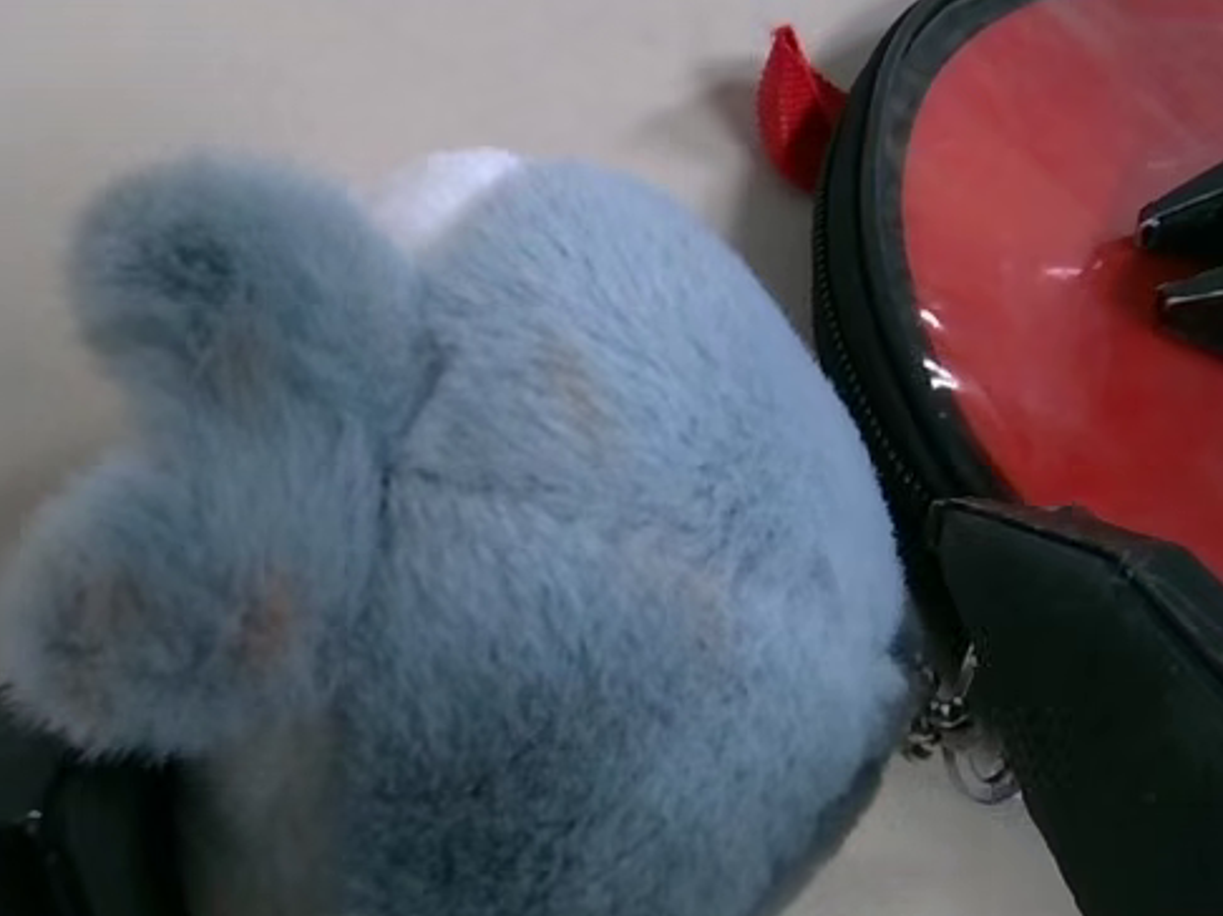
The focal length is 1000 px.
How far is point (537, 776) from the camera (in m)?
0.065
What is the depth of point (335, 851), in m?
0.066
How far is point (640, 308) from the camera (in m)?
0.074
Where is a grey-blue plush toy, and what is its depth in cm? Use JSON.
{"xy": [509, 580], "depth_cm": 6.4}
